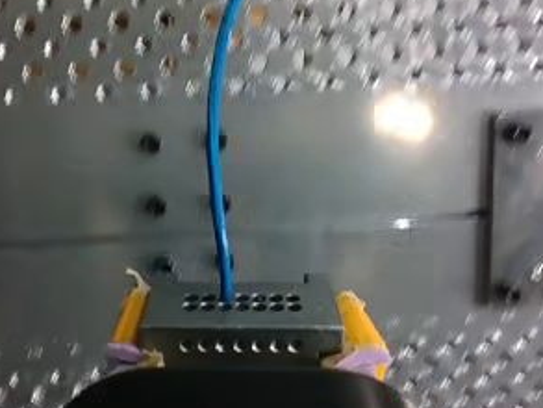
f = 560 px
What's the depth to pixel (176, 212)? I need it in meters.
0.245 meters
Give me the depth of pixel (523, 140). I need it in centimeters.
25.9 centimeters
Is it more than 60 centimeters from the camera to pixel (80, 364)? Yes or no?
no
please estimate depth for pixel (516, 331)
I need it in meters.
0.275 meters
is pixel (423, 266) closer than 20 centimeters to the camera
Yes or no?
no
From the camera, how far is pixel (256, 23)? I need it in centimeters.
24.0 centimeters
